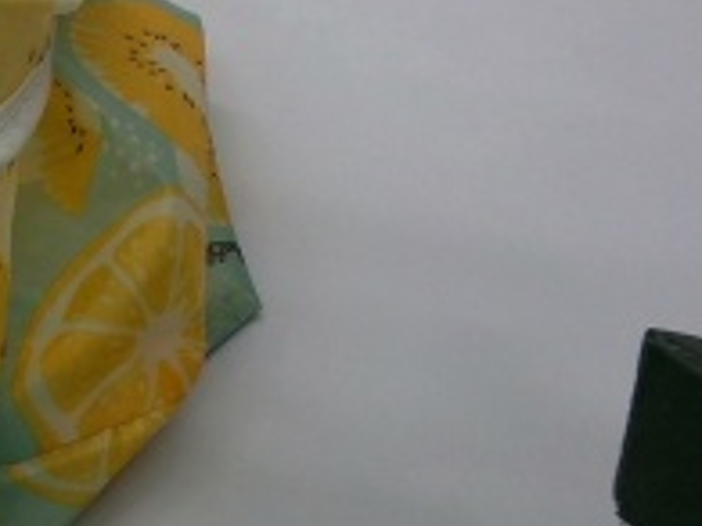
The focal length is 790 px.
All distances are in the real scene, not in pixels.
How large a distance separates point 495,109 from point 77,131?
12.4 centimetres

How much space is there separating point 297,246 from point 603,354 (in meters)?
0.07

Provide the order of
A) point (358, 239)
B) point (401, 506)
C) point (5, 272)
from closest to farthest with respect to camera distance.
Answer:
point (5, 272)
point (401, 506)
point (358, 239)

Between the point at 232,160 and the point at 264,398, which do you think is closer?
the point at 264,398

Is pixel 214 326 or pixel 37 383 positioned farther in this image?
pixel 214 326

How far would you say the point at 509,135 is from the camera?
0.22 metres

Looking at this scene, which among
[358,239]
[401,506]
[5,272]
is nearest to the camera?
[5,272]

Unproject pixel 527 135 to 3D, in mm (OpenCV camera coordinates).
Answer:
(44, -33, 218)

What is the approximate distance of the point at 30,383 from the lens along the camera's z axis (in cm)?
11.7

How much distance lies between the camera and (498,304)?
0.18m

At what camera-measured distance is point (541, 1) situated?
253mm

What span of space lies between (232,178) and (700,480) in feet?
0.43

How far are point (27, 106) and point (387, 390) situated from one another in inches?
3.64

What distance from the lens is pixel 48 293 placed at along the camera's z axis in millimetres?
123

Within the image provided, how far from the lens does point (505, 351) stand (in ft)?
0.58

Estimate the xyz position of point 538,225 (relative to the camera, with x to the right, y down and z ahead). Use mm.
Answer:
(43, -9, 199)

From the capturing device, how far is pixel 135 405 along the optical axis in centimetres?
12.7

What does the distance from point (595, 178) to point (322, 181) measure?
0.225ft

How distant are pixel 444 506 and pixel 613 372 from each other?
5.0 cm

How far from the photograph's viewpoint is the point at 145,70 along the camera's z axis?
149mm

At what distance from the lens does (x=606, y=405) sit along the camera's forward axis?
17.2cm

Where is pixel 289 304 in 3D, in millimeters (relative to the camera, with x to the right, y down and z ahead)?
(-14, 9, 174)
